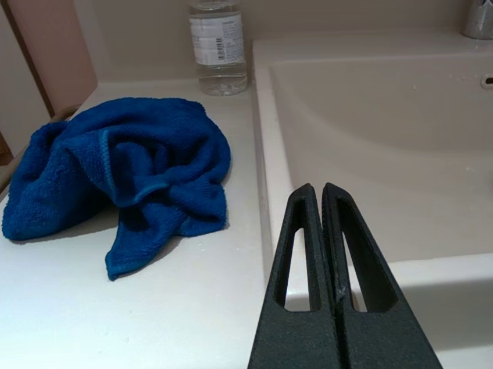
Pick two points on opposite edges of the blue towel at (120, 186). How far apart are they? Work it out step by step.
Physical size ~ 17.4 cm
Edges: (3, 232), (228, 145)
Size in the image = sqrt((228 - 3)**2 + (232 - 145)**2) = 241 px
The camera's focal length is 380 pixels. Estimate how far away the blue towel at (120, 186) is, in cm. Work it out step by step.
Distance = focal length * physical size / size in the image = 380 * 17.4 / 241 = 27.4 cm
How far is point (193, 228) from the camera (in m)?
0.26
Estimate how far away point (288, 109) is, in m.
0.42
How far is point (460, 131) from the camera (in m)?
0.48
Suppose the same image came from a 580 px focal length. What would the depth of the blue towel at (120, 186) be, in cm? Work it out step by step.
Distance = focal length * physical size / size in the image = 580 * 17.4 / 241 = 41.9 cm
